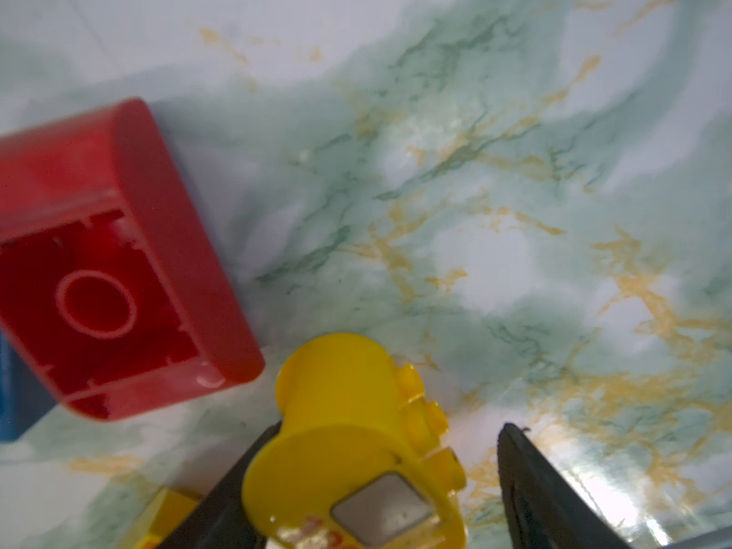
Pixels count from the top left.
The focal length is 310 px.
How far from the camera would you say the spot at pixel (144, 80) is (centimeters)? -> 6.7 centimetres
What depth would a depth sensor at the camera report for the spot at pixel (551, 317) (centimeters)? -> 9.3 centimetres
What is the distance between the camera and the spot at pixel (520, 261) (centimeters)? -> 8.6 centimetres
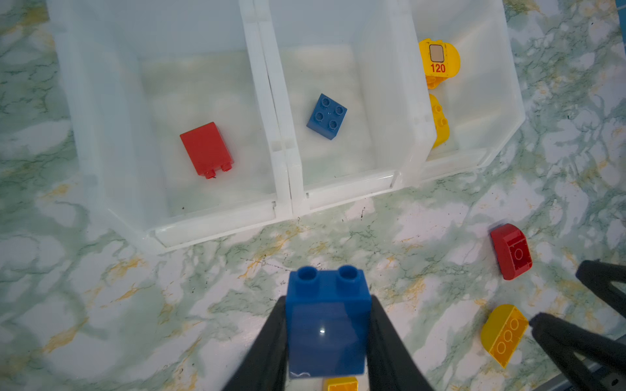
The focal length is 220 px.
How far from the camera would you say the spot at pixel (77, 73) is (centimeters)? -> 13.3 centimetres
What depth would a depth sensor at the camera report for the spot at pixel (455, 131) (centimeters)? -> 28.8 centimetres
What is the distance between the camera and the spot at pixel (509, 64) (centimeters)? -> 21.7 centimetres
